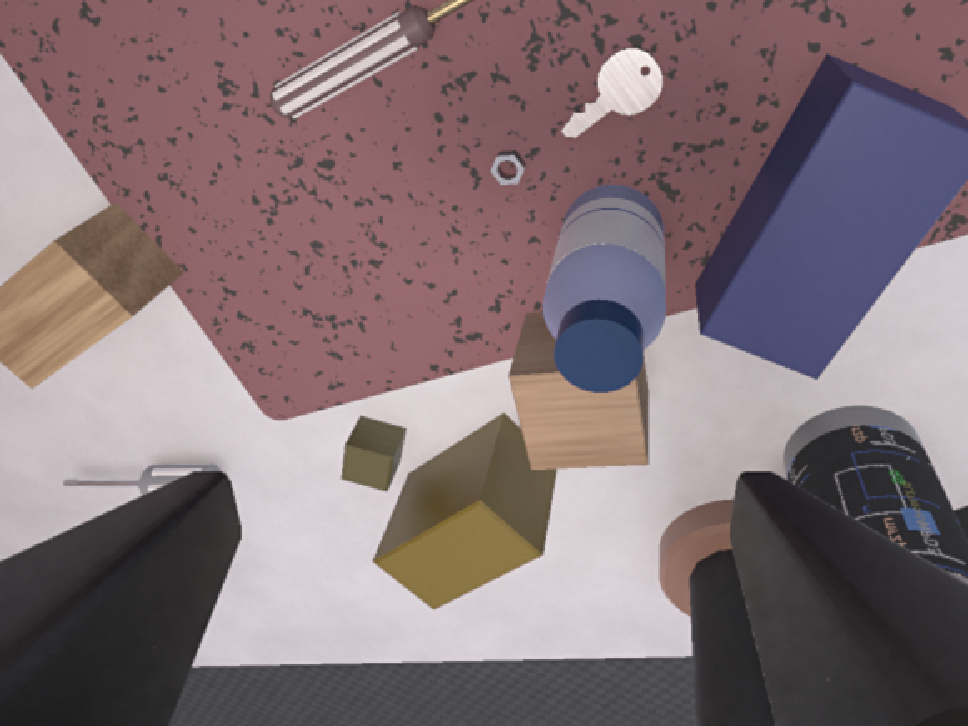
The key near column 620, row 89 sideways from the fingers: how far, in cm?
Right by 4.1 cm

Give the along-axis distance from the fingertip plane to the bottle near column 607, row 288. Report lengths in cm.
13.1 cm

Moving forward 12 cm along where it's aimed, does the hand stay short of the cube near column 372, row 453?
Yes

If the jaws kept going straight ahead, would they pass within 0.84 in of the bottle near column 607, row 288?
No

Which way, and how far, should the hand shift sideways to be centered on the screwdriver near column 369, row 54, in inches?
Left by 2.3 in

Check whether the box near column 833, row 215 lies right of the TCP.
Yes

